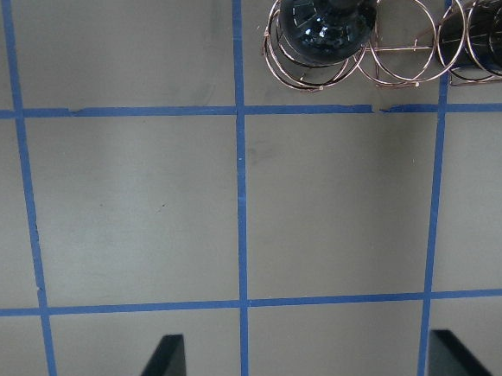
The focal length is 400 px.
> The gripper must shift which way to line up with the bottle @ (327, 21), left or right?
right
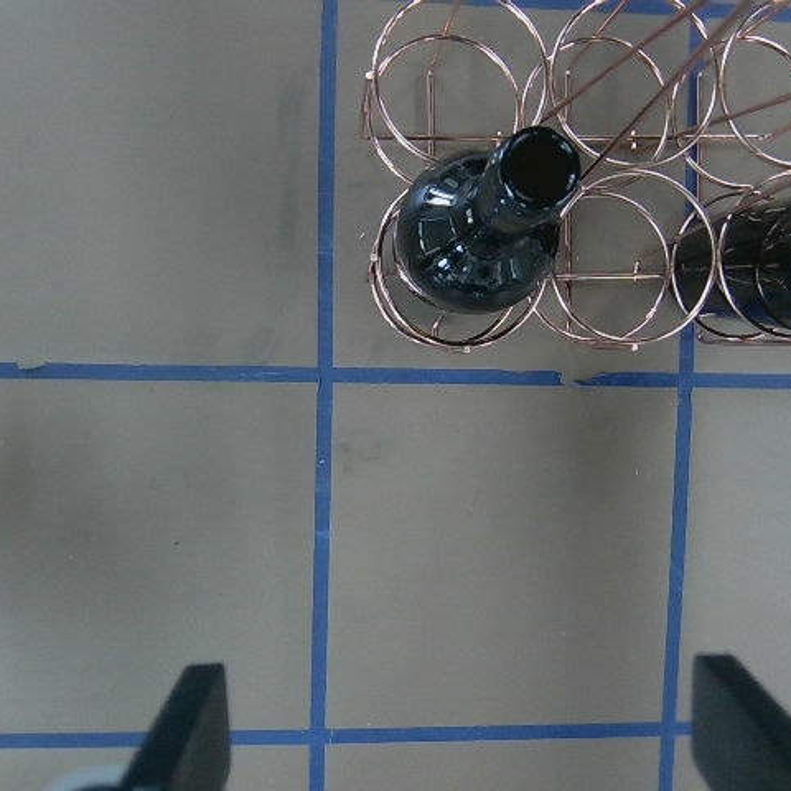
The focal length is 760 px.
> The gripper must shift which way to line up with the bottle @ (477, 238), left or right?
right
